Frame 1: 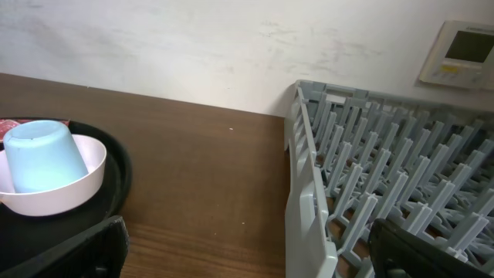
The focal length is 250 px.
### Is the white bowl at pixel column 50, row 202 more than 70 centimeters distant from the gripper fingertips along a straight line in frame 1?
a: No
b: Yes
a: No

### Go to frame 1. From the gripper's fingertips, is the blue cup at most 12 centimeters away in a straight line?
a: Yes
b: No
b: No

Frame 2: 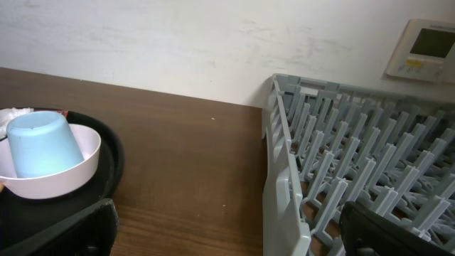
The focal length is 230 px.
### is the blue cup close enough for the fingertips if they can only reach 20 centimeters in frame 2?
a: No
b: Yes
a: No

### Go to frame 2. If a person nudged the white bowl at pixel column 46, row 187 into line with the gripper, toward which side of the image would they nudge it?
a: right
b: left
a: right

